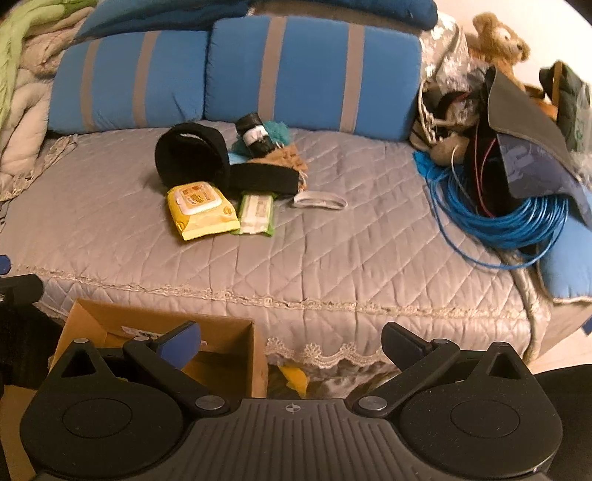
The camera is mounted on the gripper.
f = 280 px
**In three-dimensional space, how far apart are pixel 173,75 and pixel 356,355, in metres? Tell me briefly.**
About 0.784 m apart.

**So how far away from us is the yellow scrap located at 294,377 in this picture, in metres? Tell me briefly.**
Maybe 0.387 m.

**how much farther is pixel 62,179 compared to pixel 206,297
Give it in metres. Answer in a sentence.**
Depth difference is 0.150 m.

